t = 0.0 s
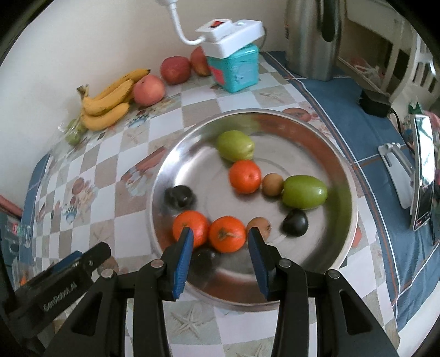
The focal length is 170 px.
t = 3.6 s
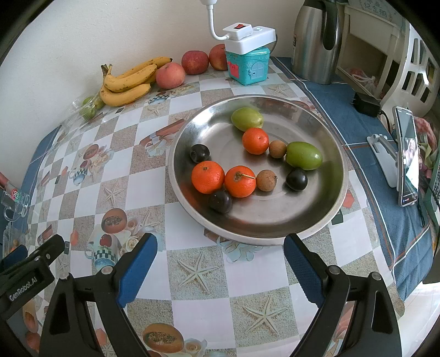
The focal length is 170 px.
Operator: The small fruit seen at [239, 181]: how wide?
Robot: 3.5 cm
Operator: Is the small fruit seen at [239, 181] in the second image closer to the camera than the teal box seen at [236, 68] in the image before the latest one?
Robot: yes
